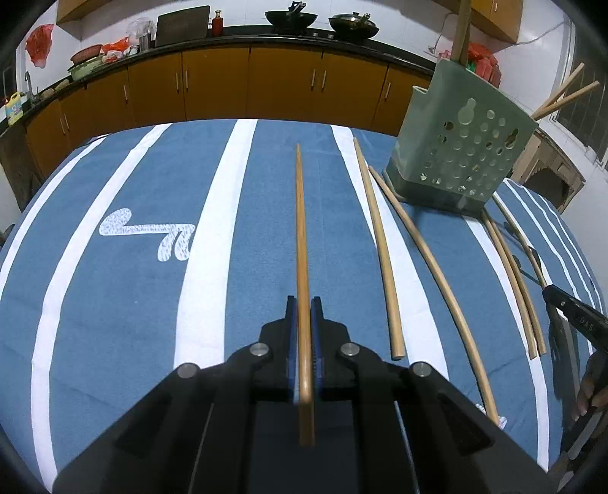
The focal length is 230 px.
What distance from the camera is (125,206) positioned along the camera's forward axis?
0.163m

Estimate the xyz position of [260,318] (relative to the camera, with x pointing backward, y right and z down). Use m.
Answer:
(-0.124, -0.024, 0.039)

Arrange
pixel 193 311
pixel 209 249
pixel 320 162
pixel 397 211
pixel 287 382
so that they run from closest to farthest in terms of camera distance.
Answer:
pixel 287 382 → pixel 193 311 → pixel 209 249 → pixel 397 211 → pixel 320 162

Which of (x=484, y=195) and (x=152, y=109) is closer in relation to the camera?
(x=484, y=195)

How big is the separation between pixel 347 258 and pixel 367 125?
1.417 m

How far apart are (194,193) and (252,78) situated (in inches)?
47.78

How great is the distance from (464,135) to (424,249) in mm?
110

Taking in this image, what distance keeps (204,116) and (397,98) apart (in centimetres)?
116.8

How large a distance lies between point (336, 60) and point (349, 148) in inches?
44.18

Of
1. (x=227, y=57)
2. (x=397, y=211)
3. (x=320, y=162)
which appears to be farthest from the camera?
(x=227, y=57)

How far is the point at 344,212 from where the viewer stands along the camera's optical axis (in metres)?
0.190

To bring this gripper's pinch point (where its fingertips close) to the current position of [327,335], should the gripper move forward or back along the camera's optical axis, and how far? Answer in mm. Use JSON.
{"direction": "back", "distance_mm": 40}

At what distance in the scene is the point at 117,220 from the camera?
152 mm

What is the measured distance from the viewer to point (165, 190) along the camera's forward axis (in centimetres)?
18.1

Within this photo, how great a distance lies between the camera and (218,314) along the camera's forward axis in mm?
121

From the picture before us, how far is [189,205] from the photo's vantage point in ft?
0.565

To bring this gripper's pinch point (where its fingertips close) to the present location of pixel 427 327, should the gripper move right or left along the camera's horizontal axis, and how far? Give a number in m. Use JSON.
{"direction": "right", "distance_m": 0.082}

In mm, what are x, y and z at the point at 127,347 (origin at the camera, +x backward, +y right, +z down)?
(-96, -101, 57)

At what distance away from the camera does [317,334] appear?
0.299 ft

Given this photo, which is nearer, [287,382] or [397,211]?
[287,382]

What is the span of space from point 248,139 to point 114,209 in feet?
0.557

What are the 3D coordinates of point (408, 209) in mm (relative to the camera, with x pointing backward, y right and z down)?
(-207, 101, -37)

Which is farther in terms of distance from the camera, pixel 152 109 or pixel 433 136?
pixel 152 109

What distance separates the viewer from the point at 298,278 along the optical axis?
13.8 cm

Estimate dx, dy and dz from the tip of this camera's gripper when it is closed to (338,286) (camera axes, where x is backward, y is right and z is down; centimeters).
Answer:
(-1.4, 2.2, -1.0)

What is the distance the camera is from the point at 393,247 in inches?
6.76

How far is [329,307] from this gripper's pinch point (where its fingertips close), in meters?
0.016
